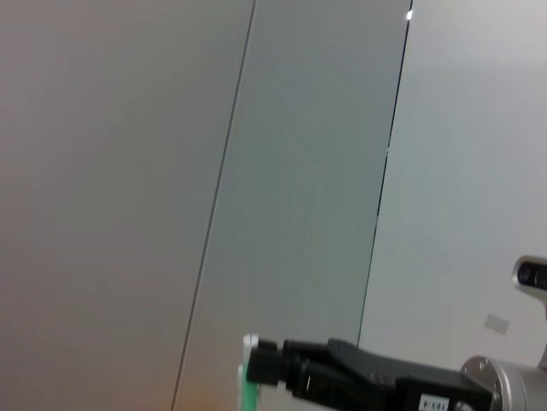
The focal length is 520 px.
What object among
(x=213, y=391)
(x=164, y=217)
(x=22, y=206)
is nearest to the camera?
(x=22, y=206)

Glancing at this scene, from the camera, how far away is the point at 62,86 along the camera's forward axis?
39.4 centimetres

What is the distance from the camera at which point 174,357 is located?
503mm

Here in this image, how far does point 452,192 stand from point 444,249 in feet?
0.30

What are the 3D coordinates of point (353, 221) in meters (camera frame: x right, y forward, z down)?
(0.130, 0.794, 0.020)

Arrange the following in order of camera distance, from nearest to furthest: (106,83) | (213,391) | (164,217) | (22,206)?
(22,206) < (106,83) < (164,217) < (213,391)

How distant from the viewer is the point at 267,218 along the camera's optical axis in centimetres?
61.5

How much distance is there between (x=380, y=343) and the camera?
0.82 m

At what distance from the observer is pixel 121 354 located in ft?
1.48

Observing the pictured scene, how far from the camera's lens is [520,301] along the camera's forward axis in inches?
28.79

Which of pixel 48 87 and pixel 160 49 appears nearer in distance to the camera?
pixel 48 87

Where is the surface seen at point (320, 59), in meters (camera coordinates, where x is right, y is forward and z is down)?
(0.069, 0.691, -0.196)

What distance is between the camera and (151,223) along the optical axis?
47.1cm

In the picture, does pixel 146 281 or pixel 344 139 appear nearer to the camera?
pixel 146 281

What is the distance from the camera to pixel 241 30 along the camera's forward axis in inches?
21.98

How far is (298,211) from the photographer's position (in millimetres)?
668

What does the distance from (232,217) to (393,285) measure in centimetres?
37.3

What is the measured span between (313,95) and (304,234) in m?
0.18

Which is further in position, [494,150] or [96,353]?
[494,150]

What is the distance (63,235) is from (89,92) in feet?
0.38

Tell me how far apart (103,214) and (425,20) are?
70.5 cm

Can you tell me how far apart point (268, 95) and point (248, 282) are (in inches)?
8.54

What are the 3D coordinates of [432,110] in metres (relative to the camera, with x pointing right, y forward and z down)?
(0.270, 0.861, -0.161)
